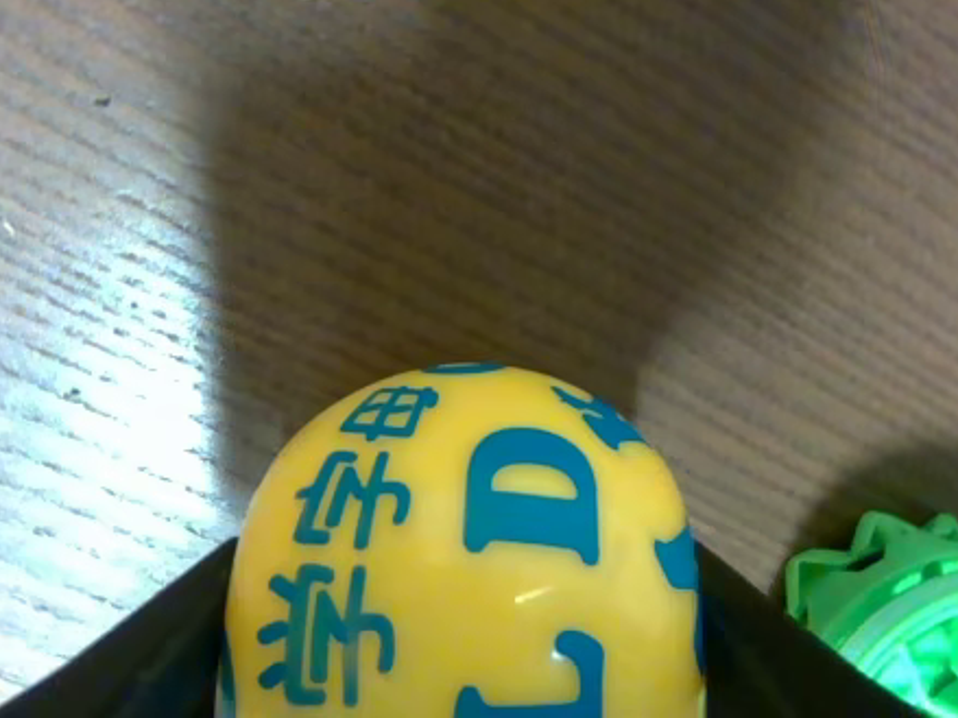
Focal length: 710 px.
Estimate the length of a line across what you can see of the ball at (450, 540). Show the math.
Physical size ≈ 4.8 cm
Edge pixels: (241, 540), (692, 540)
Size in the image = 692 - 241 = 451 px
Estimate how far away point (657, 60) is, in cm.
10.5
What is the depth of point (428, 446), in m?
0.07
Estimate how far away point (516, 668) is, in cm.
6.3
